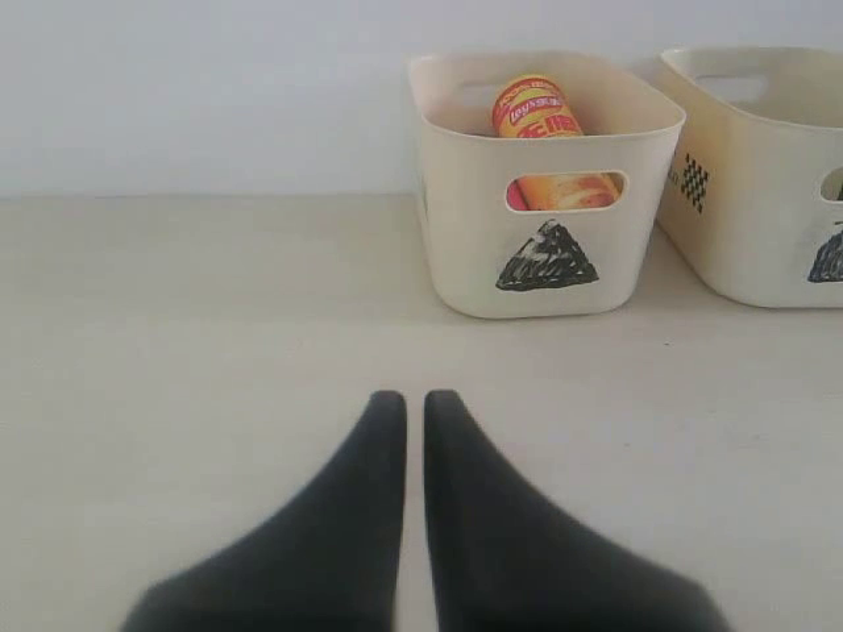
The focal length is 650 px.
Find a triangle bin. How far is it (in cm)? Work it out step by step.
Pixel: (461, 252)
Edges: (421, 188), (664, 181)
Span in pixels = sqrt((664 - 421)**2 + (188 - 181)**2) = 243 px
True span ~ 16.8 cm
Distance from the camera = focal length * true span / span in pixels = 650 * 16.8 / 243 = 44.9 cm
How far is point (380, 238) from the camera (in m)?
0.606
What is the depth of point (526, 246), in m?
0.450
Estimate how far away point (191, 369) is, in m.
0.434
